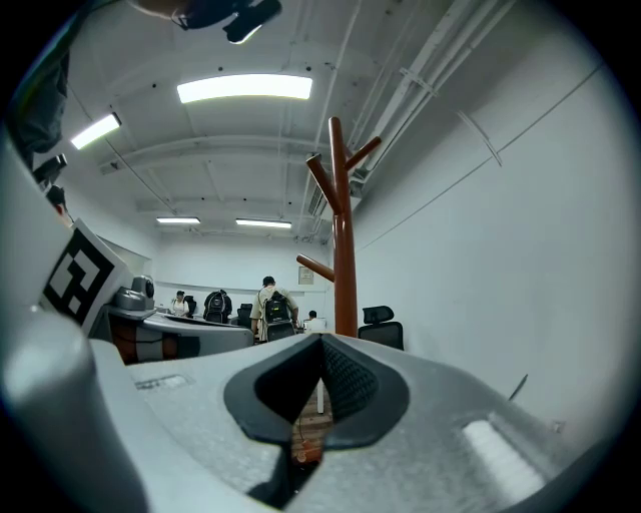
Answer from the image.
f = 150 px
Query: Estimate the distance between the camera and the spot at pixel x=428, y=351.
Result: ~1.15 m
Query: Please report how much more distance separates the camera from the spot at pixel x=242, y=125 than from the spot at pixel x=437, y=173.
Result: ~0.47 m
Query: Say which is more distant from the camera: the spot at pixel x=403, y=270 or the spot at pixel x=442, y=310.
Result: The spot at pixel x=403, y=270
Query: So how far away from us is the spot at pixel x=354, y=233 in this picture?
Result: ~3.02 m
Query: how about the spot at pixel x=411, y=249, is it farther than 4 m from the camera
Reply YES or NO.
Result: NO
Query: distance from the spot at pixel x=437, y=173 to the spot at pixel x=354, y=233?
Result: ~1.95 m
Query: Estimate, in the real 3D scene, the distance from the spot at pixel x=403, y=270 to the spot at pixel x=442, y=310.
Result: ~0.65 m
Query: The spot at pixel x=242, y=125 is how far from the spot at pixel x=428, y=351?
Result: ~3.59 m
